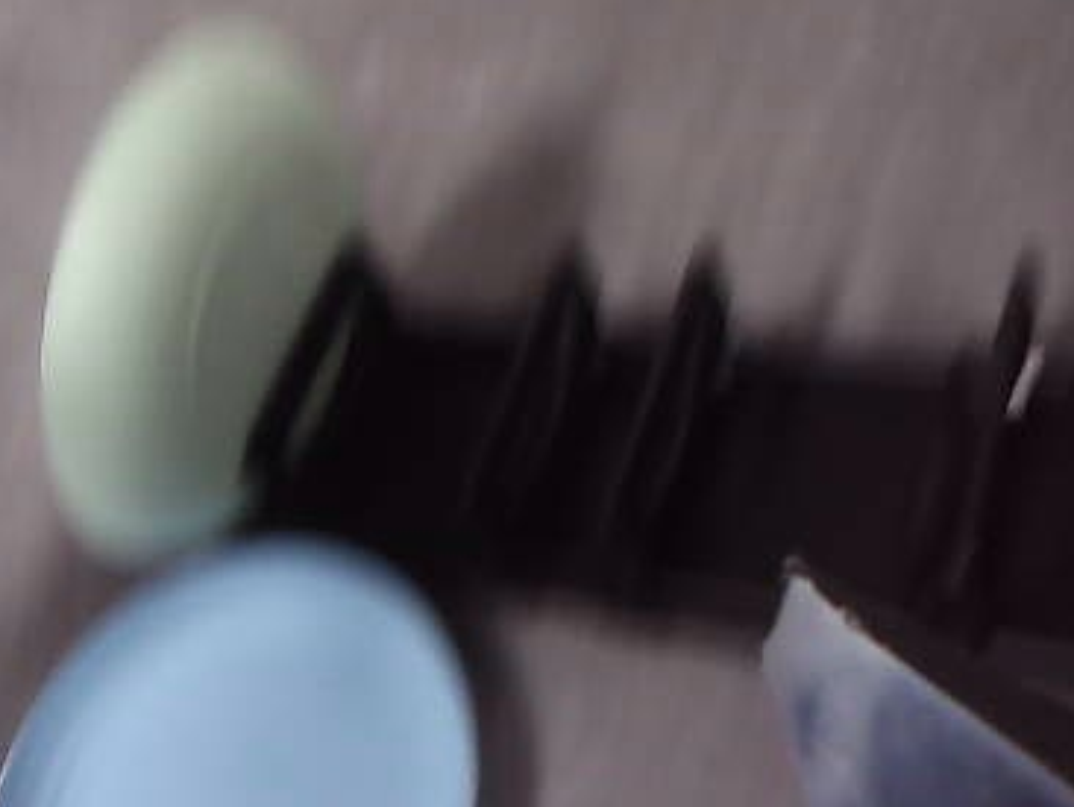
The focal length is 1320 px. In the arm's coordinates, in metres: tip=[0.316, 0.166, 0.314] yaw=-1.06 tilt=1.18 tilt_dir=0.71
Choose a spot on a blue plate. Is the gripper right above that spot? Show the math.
Blue plate: pixel (239, 799)
Going straight down, the gripper lands: below the image
Offset right in the image: about -0.189 m
Offset up in the image: about 0.141 m
Image right, in the arm's axes = (cos(yaw), sin(yaw)) = (cos(-1.06), sin(-1.06)) = (0.489, -0.872)
Image up, in the arm's axes = (-sin(yaw), cos(yaw)) = (0.872, 0.489)
Move = offset right * image right + offset up * image up = -0.189 * (0.489, -0.872) + 0.141 * (0.872, 0.489) = (0.031, 0.234) m
Goal = tip + move = (0.316, 0.166) + (0.031, 0.234) = (0.347, 0.400) m
Length of the move = sqrt(0.031^2 + 0.234^2) = 0.236 m
Lined up (within 0.02 m)? 0.236 >= 0.02, so no
